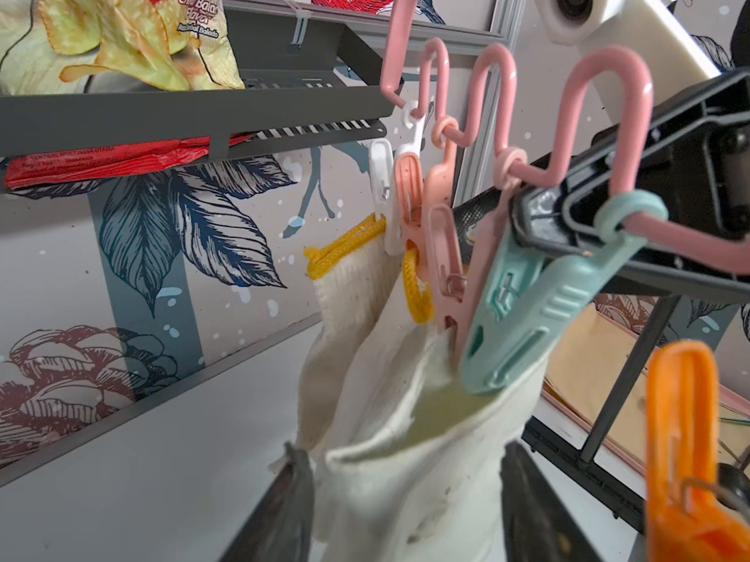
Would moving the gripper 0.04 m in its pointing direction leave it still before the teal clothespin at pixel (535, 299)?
no

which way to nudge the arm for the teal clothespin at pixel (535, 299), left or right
right

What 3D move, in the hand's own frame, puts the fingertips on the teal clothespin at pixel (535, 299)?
right 0.034 m; up 0.027 m; forward 0.023 m

